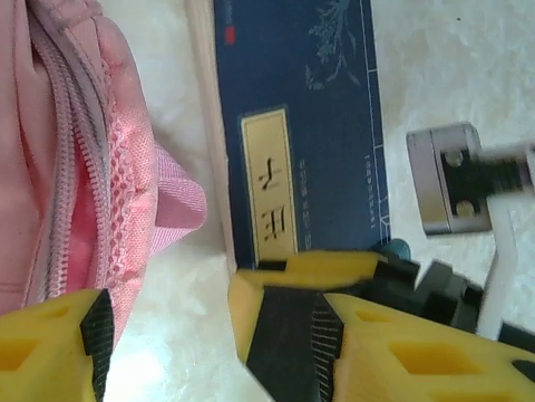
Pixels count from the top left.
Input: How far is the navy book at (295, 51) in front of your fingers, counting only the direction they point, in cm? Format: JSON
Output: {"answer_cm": 16.7}
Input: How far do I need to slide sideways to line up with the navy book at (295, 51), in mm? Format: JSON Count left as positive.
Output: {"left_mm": -44}
